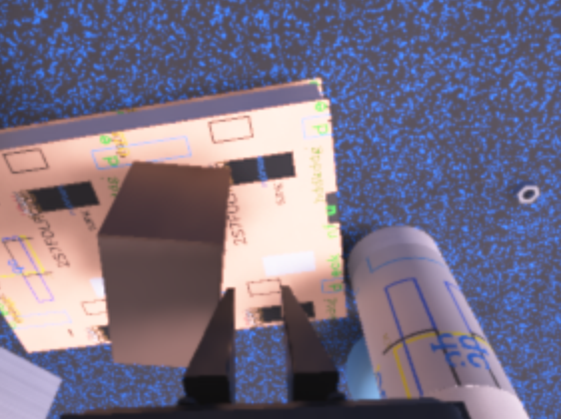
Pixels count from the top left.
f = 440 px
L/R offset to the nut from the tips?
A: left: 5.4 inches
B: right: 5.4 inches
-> B
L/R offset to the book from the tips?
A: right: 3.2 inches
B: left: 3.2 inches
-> B
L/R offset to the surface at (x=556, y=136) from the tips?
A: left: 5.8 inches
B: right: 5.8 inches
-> B
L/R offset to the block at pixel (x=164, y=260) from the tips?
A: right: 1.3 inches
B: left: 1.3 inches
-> B
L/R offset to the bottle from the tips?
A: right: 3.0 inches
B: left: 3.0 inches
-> A
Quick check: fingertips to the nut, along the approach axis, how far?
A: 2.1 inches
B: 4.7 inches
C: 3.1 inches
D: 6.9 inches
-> C
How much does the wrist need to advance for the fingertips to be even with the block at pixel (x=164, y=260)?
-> 0.3 inches
